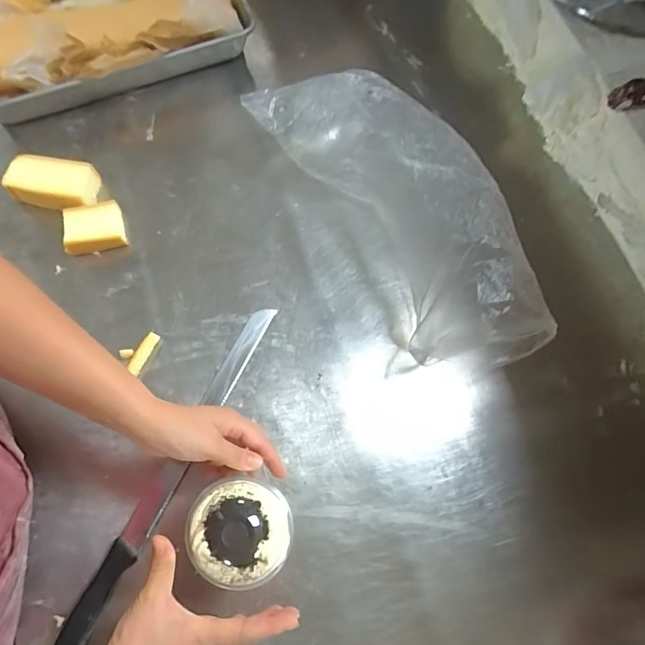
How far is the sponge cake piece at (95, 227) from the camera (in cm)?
55.8
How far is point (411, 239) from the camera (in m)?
0.44
